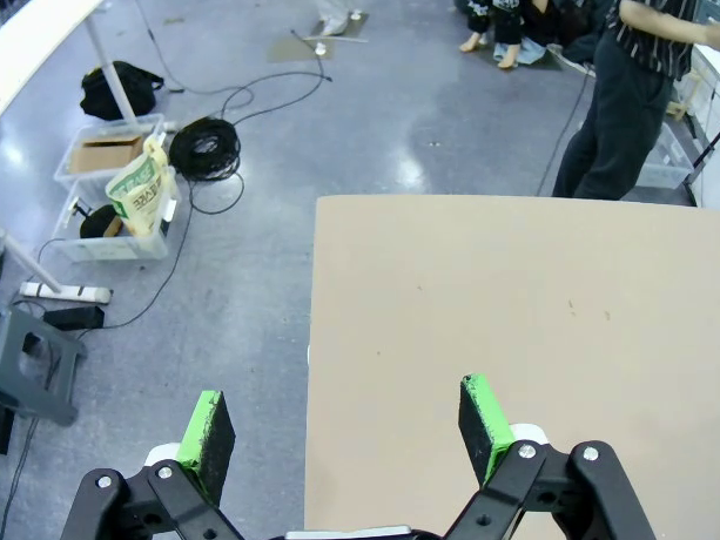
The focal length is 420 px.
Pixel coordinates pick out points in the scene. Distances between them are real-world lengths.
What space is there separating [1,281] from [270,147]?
1.721m

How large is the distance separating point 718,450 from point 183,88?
9.395 ft

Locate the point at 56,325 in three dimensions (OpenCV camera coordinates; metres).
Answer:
(-1.384, 0.237, 1.581)

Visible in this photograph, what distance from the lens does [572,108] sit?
6.870 feet

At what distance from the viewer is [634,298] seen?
1.607ft

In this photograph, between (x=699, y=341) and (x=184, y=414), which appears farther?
(x=184, y=414)

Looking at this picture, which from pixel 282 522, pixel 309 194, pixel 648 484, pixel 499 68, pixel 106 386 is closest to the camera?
pixel 648 484

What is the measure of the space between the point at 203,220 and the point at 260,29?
5.566 feet

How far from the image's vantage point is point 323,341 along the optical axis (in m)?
0.480

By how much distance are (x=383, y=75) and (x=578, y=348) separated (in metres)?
2.168

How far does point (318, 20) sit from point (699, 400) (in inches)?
119.98

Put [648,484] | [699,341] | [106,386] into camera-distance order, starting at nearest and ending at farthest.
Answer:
[648,484], [699,341], [106,386]

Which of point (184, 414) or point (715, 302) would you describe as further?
point (184, 414)

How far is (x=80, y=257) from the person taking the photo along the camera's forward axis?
1.728m

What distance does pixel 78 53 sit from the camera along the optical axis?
2869 mm

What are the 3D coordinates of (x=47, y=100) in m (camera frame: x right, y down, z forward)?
(-2.486, -1.385, 2.543)

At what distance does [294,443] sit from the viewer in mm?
1337

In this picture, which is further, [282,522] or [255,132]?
[255,132]

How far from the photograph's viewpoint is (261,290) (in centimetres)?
162.6

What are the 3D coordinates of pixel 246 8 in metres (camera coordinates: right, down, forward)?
(-0.904, -2.080, 2.850)

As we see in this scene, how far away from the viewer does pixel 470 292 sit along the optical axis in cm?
50.4

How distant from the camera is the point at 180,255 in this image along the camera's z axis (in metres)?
1.735

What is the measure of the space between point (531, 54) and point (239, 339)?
2.247 metres
